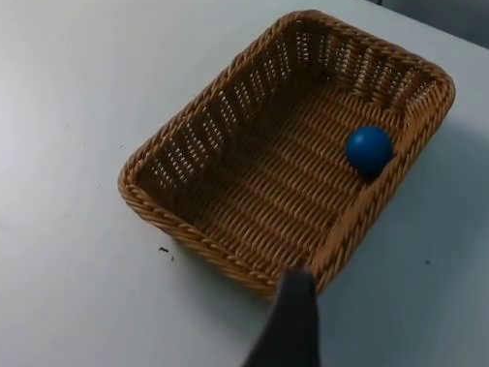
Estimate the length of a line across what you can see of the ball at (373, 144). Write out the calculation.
True span ≈ 4.3 cm
Opposite edges: (353, 166), (386, 132)
Apparent span = √((386 − 353)² + (166 − 132)²) = 47 px
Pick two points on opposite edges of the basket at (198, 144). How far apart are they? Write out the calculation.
True span ≈ 19.2 cm
Opposite edges: (207, 86), (384, 206)
Apparent span = √((384 − 207)² + (206 − 86)²) = 214 px
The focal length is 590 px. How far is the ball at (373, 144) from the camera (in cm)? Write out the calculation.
Distance = focal length × true span / apparent span = 590 × 4.3 / 47 = 54.0 cm
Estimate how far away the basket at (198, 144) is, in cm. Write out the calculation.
Distance = focal length × true span / apparent span = 590 × 19.2 / 214 = 52.9 cm
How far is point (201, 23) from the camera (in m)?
0.692
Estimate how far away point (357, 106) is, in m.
0.612
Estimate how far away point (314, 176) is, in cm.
55.3
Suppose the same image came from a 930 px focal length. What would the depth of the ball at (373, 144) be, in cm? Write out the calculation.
Distance = focal length × true span / apparent span = 930 × 4.3 / 47 = 85.1 cm
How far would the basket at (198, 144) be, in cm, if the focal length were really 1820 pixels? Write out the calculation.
Distance = focal length × true span / apparent span = 1820 × 19.2 / 214 = 163.3 cm
